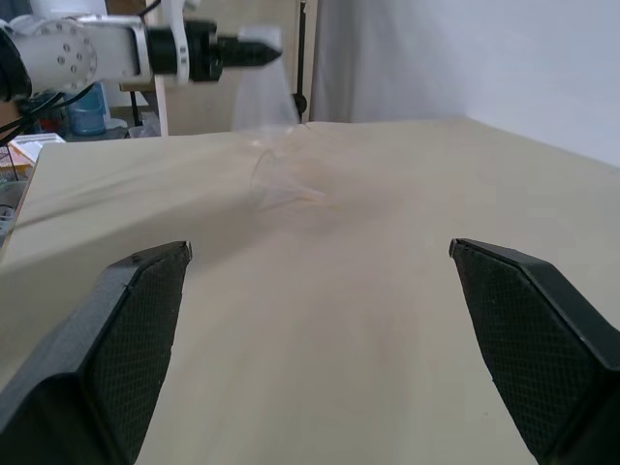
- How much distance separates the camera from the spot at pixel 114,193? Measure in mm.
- 417 millimetres
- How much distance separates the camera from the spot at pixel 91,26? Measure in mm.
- 320 millimetres
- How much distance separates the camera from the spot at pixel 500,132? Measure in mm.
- 761 millimetres
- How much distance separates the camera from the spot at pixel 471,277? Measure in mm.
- 94 millimetres
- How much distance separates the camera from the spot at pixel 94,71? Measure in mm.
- 328 millimetres
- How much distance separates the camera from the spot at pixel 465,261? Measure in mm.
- 97 millimetres
